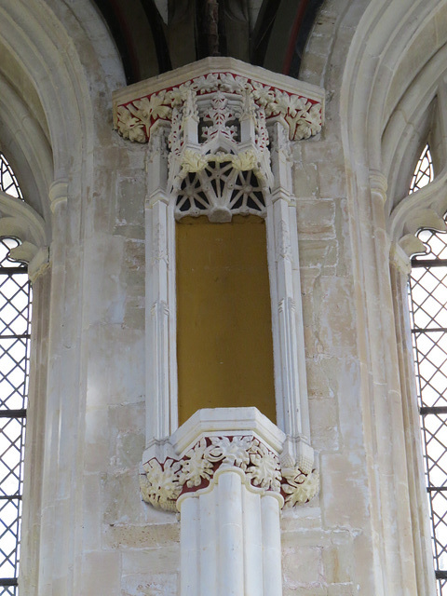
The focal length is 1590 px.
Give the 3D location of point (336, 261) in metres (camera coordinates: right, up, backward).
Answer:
(0.76, 0.25, -10.73)

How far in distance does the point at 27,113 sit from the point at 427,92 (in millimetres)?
3131

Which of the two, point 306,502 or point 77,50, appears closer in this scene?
point 306,502

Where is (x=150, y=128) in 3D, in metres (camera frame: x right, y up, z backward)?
(-0.51, 1.20, -11.20)

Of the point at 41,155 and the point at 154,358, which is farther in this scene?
the point at 41,155

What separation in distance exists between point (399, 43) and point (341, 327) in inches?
101

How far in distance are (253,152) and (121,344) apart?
157 centimetres

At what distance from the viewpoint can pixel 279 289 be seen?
10438 millimetres

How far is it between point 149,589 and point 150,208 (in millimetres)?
2687

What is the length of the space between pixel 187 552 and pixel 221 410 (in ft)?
2.91

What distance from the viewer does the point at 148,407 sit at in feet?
32.8

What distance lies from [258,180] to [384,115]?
153 centimetres

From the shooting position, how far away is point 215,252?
10.8 m

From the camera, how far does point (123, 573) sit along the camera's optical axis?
31.4 feet

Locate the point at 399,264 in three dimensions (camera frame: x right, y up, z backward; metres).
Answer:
(1.30, 0.25, -11.80)

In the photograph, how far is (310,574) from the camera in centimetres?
955

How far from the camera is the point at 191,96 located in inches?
432

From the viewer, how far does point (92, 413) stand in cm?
1012

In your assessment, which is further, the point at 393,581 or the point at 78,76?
the point at 78,76

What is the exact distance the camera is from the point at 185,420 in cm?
998

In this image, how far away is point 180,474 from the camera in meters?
9.57
